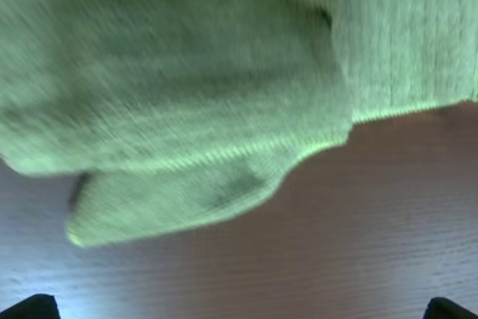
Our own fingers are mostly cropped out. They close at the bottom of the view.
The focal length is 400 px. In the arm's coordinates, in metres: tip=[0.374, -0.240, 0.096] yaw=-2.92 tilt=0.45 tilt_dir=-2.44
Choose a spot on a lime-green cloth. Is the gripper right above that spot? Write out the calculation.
Lime-green cloth: pixel (180, 70)
Where the gripper would land: (148, 196)
Error right in the picture ≈ 0.013 m
Error up in the picture ≈ 0.057 m
Picture right, in the arm's axes = (cos(yaw), sin(yaw)) = (cos(-2.92), sin(-2.92)) = (-0.976, -0.220)
Picture up, in the arm's axes = (-sin(yaw), cos(yaw)) = (0.220, -0.976)
Move = error right × picture right + error up × picture up = 0.013 × (-0.976, -0.220) + 0.057 × (0.220, -0.976) = (0.000, -0.058) m
New position = tip + move = (0.374, -0.240) + (0.000, -0.058) = (0.374, -0.298) m
Distance to move = √(0.000² + (-0.058)²) = 0.058 m
Lined up (within 0.02 m)? 0.058 ≥ 0.02, so no
